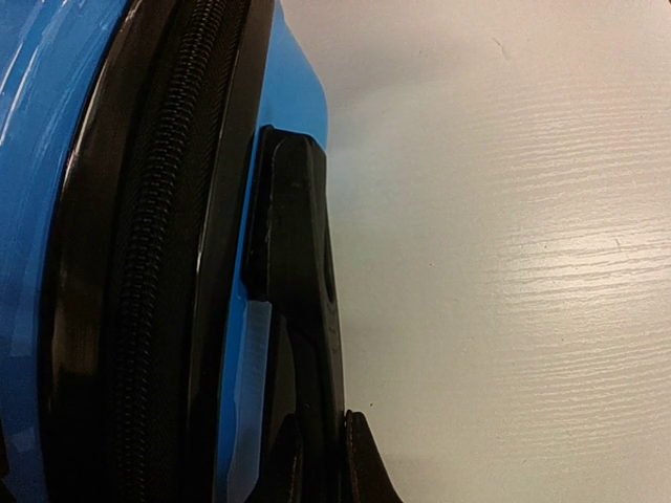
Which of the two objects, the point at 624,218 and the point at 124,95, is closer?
the point at 124,95

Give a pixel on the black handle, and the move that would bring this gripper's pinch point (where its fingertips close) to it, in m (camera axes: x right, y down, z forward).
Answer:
(294, 230), offset (-0.007, -0.056, -0.011)

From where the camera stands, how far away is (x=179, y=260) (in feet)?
0.207

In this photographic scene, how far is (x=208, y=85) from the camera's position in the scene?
0.068 m

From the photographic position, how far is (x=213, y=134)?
0.223 feet

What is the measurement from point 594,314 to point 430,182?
10.1 centimetres

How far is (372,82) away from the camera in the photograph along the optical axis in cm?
18.7

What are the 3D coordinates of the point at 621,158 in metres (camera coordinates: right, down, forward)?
(0.146, -0.043, 0.130)

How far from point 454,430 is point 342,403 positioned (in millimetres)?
90

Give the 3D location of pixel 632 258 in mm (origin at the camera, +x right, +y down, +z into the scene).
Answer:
(142, 6, 122)

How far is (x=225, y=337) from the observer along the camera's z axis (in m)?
0.074

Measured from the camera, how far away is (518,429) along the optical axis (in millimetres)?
129

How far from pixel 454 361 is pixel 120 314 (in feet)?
0.445

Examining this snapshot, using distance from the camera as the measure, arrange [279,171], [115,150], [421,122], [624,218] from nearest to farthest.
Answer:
[115,150] < [279,171] < [624,218] < [421,122]

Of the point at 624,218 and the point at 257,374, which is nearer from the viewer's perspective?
the point at 257,374

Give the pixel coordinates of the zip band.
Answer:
[157, 262]

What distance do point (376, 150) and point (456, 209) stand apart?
0.168ft

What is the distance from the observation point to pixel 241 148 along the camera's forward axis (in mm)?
77

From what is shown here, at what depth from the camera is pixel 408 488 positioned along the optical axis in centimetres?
14.0
